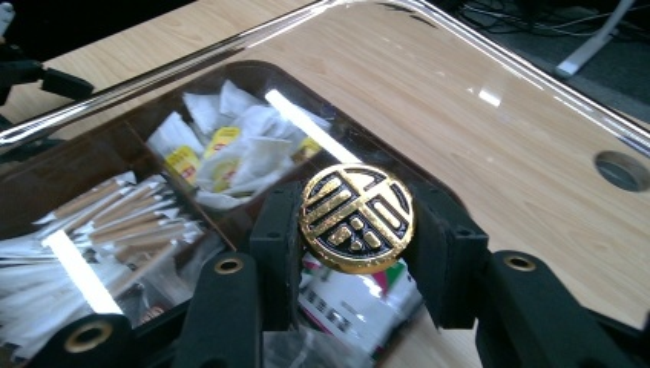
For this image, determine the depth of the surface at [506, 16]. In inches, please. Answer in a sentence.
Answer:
The z-distance from the camera to the surface at [506, 16] is 64.4 inches.
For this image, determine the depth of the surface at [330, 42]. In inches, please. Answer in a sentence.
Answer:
The z-distance from the camera to the surface at [330, 42] is 16.6 inches.
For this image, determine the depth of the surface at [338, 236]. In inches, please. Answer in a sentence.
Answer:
The z-distance from the camera to the surface at [338, 236] is 3.4 inches.
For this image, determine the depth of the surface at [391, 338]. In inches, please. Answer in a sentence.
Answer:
The z-distance from the camera to the surface at [391, 338] is 7.2 inches.
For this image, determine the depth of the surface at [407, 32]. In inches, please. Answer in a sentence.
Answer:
The z-distance from the camera to the surface at [407, 32] is 17.2 inches.
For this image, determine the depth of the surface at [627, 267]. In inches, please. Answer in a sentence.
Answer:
The z-distance from the camera to the surface at [627, 267] is 10.0 inches.
